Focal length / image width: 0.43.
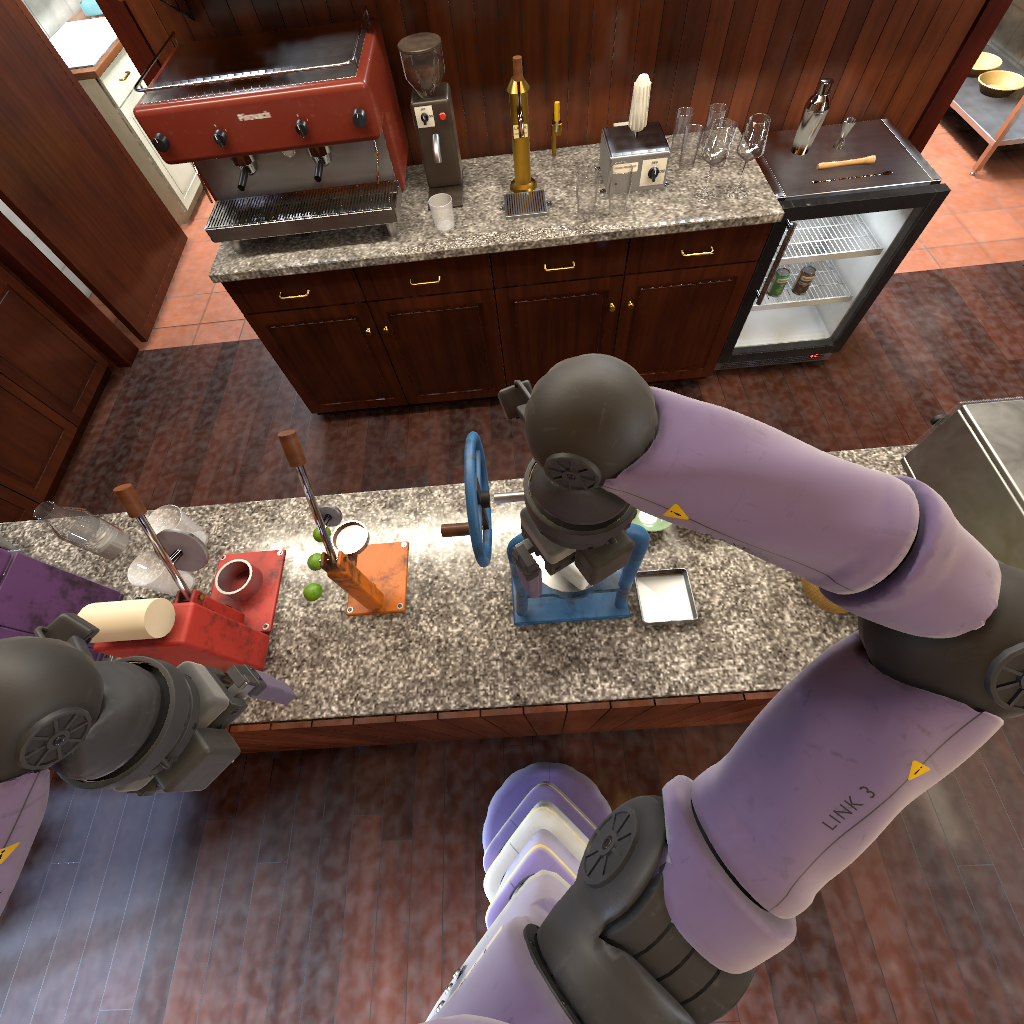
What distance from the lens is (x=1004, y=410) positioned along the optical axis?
2.617 feet

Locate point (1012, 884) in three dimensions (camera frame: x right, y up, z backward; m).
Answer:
(1.555, -1.157, -1.473)

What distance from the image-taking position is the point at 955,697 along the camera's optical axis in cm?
22.4

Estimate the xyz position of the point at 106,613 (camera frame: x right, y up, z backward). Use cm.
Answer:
(-67.7, -16.9, -79.2)

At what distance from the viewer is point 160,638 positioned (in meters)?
0.836

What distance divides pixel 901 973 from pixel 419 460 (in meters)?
2.505

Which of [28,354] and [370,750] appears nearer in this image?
[370,750]

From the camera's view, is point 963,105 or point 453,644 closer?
point 453,644

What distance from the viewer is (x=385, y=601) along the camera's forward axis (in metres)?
1.107

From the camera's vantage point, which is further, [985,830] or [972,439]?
[985,830]

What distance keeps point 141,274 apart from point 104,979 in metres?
3.510

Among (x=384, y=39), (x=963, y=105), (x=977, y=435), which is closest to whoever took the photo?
(x=977, y=435)

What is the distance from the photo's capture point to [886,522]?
8.15 inches

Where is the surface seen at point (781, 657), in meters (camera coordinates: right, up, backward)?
(0.564, -0.305, -0.992)

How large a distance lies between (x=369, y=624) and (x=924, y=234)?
12.764 feet

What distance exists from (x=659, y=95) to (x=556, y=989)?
8.343 feet

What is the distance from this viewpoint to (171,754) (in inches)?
10.91

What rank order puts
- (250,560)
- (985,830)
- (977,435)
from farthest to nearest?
(985,830)
(250,560)
(977,435)

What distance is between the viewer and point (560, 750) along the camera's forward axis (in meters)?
1.745

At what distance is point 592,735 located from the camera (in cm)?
176.0

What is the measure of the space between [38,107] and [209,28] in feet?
5.425

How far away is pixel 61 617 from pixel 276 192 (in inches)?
78.95

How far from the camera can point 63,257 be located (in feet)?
8.158
